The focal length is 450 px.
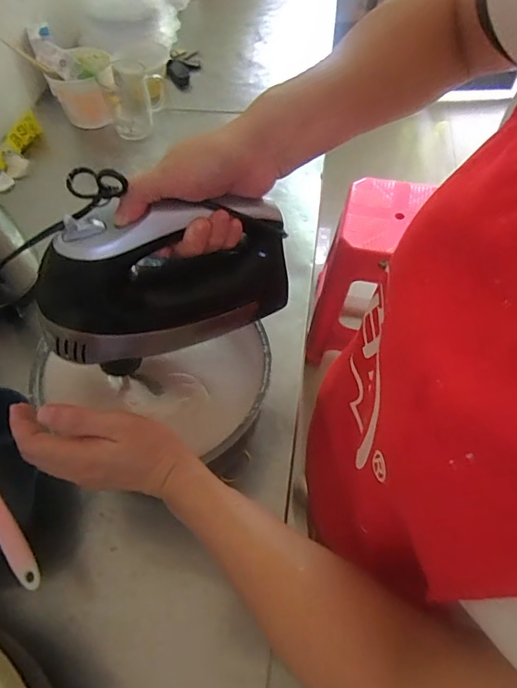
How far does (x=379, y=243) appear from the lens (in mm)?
1138

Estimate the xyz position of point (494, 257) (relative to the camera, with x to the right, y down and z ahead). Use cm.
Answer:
(10.1, -3.7, 19.4)

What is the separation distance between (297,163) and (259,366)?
0.194 m

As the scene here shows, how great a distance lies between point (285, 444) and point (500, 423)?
39.5 cm

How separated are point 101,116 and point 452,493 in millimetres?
924

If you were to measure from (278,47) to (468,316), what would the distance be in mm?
1861

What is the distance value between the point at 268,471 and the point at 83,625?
9.63 inches

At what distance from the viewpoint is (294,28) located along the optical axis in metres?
1.675

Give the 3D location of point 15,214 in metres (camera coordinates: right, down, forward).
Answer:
(-0.432, -0.229, 0.791)

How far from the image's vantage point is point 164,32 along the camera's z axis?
3.332ft

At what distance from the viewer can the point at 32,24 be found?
2.925 feet

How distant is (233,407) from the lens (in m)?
0.440

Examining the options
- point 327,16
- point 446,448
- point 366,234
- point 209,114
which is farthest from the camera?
point 327,16

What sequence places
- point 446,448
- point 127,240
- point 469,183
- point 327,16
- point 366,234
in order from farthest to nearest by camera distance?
point 327,16
point 366,234
point 127,240
point 469,183
point 446,448

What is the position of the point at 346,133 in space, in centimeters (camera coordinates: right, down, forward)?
(6.8, -16.3, 35.1)

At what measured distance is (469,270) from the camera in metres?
0.205

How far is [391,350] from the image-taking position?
0.797 feet

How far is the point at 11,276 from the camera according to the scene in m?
0.615

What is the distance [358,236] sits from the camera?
1.134m

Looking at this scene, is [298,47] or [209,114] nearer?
[209,114]

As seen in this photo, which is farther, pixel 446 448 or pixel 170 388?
pixel 170 388

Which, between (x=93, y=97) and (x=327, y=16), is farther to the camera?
(x=327, y=16)

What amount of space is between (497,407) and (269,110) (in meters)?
0.252
